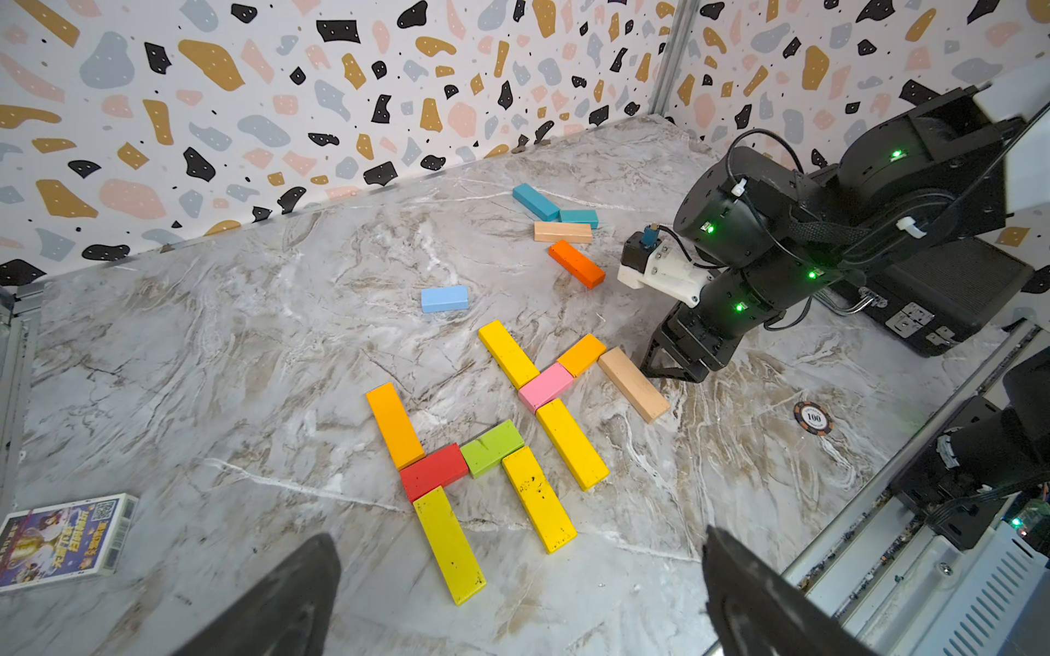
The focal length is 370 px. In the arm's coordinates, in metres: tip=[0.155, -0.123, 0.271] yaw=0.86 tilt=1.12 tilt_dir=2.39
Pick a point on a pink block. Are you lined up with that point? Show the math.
Pink block: pixel (546, 386)
Going straight down, the gripper lands at: (497, 613)
Offset right in the picture ~ 0.048 m
Offset up in the picture ~ 0.194 m
Picture right, in the arm's axes = (cos(yaw), sin(yaw)) = (cos(0.86), sin(0.86)) = (0.652, 0.758)
Picture up, in the arm's axes = (-sin(yaw), cos(yaw)) = (-0.758, 0.652)
Move = offset right * picture right + offset up * picture up = 0.048 * (0.652, 0.758) + 0.194 * (-0.758, 0.652) = (-0.116, 0.163) m
New position = tip + move = (0.155, -0.123) + (-0.116, 0.163) = (0.039, 0.040) m
Distance to move = sqrt((-0.116)**2 + 0.163**2) = 0.200 m
Lined up (within 0.02 m)? 0.200 >= 0.02, so no
